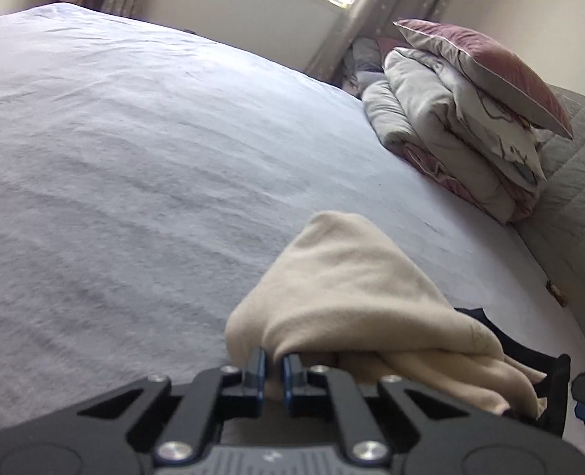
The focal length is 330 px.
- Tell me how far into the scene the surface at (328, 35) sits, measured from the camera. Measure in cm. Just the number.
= 202.4
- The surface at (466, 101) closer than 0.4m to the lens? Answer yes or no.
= no
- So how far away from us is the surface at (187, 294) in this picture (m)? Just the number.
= 0.208
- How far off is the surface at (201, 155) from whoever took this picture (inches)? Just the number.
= 14.1
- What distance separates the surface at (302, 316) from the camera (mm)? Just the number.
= 151
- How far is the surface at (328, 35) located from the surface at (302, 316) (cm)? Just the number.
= 239.0
